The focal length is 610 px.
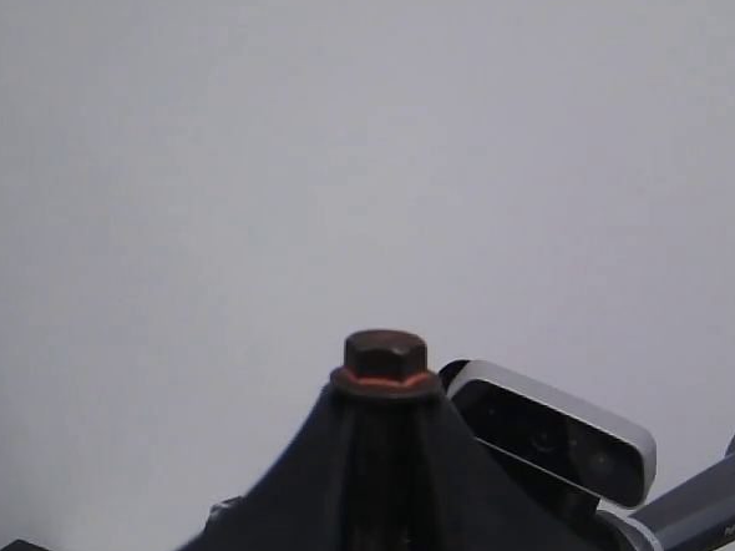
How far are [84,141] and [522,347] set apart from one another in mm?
543

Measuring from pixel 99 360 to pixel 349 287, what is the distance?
322 mm

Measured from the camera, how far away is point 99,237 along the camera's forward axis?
2.383 ft

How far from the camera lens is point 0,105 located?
0.71 m

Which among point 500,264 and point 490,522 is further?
point 500,264

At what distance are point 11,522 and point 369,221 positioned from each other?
0.60m

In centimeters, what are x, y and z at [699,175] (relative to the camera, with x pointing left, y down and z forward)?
(-31.9, -9.7, 59.3)

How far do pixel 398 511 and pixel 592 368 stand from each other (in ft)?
1.92

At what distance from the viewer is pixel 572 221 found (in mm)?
625

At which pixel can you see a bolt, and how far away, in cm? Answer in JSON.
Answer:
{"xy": [385, 357], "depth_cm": 10.9}

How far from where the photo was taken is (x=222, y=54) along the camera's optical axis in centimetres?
65.9

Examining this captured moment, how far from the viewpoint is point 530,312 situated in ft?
2.12

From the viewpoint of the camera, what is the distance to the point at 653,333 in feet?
2.08

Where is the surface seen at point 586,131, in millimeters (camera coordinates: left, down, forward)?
(-214, -141, 601)

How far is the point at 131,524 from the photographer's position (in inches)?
30.51

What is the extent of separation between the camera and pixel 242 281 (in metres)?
0.71

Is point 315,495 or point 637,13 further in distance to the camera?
point 637,13
